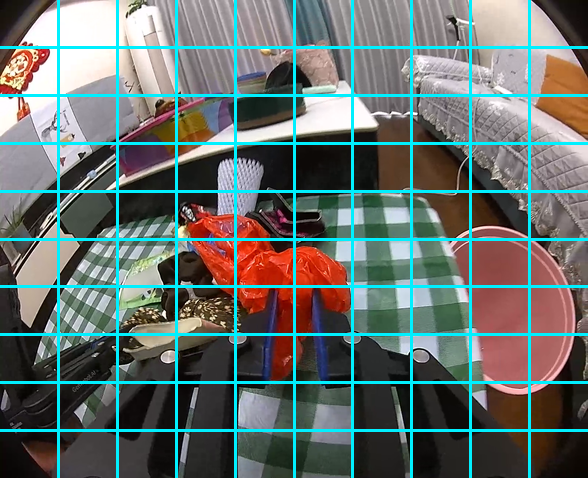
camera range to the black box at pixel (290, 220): 24.2 centimeters
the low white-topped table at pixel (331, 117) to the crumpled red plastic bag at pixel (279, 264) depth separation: 17.6 centimeters
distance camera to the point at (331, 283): 12.7 centimeters
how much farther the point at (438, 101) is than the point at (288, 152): 58.1 centimeters
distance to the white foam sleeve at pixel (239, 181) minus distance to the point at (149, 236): -7.3 centimeters
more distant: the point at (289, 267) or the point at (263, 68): the point at (263, 68)
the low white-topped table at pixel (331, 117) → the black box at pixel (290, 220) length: 19.0 centimeters
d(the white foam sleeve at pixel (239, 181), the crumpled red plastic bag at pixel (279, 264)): 19.3 centimeters
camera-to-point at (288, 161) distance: 29.3 centimeters
